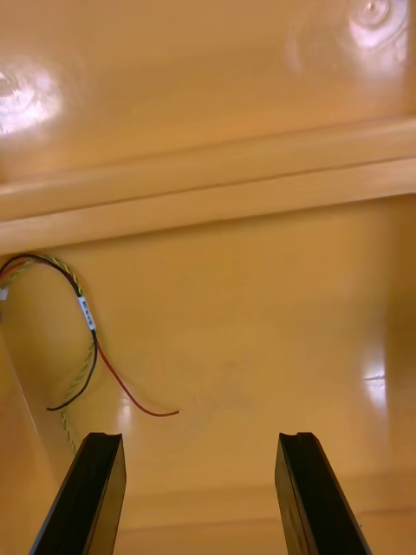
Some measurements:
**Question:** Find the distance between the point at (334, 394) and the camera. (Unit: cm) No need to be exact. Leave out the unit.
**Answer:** 25

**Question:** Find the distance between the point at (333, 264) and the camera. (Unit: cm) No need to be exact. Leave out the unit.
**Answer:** 22

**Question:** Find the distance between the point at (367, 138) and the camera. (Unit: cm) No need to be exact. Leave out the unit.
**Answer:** 14

